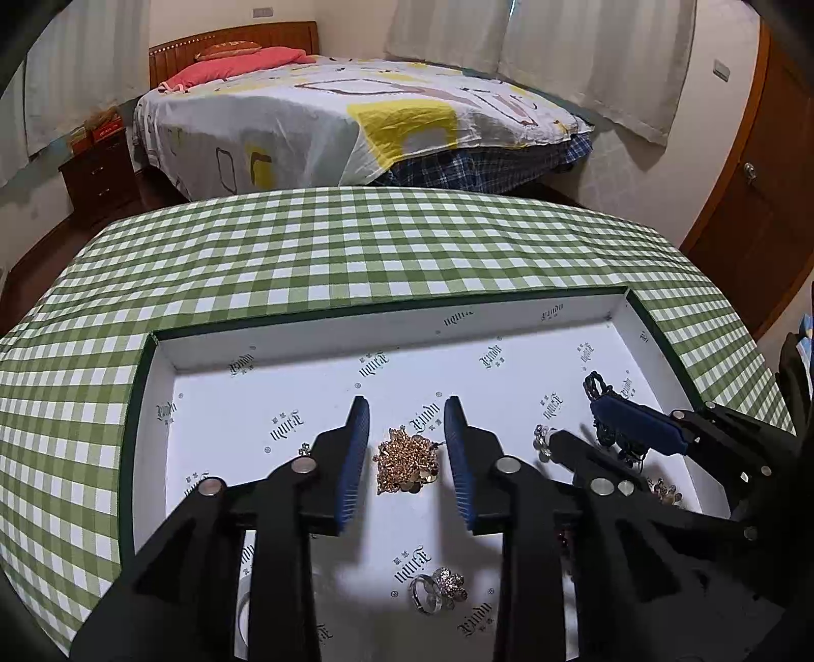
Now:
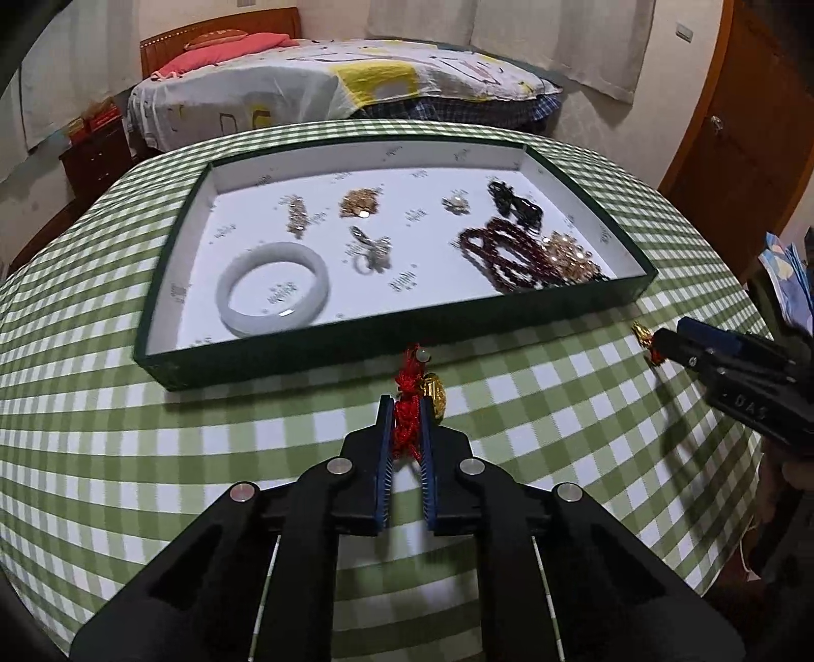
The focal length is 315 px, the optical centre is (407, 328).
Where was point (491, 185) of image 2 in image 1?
[589, 378]
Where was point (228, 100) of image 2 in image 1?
[225, 134]
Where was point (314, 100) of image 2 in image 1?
[326, 153]
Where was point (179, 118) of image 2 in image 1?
[177, 143]
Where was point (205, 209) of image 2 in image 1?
[160, 430]
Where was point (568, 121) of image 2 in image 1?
[597, 162]
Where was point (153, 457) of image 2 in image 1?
out of view
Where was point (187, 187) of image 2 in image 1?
[139, 331]
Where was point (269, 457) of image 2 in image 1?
out of view
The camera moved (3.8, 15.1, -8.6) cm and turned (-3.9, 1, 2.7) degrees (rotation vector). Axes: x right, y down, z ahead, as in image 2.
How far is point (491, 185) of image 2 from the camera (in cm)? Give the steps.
In image 1: (589, 378)
Lens distortion: too large to triangulate
Depth ≈ 27.0 cm
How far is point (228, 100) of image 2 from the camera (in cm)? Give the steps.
In image 1: (225, 134)
Lens distortion: too large to triangulate
Depth ≈ 53.4 cm
